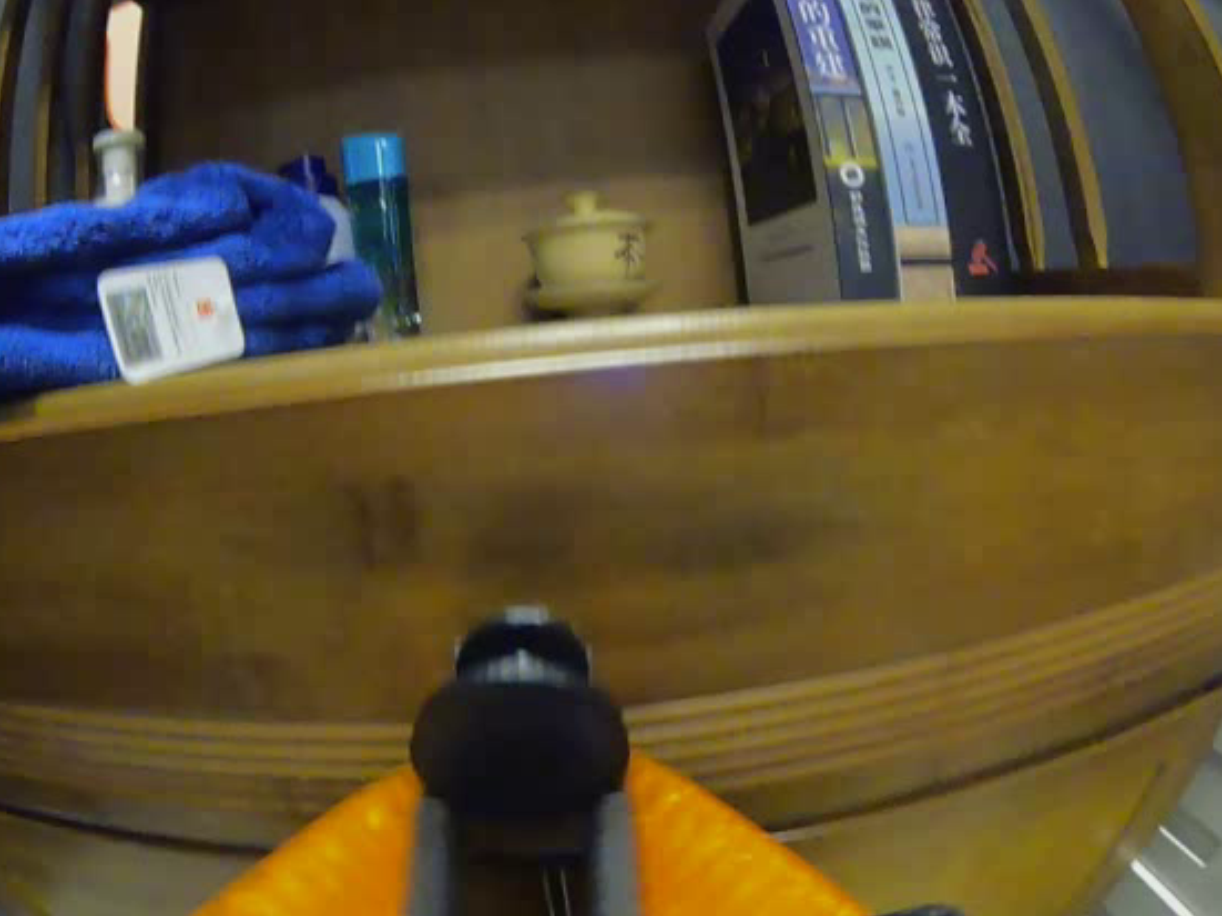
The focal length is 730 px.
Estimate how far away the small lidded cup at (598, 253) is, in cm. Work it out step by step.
Real size ~ 6.9 cm
Endpoints: (532, 258), (644, 250)
Size in pixels = sqrt((644 - 532)**2 + (258 - 250)**2) = 112 px
Distance = focal length * real size / size in pixels = 730 * 6.9 / 112 = 45.0 cm
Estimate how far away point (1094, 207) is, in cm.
23.7
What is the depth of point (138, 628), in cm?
16.6
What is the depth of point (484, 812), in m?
0.110
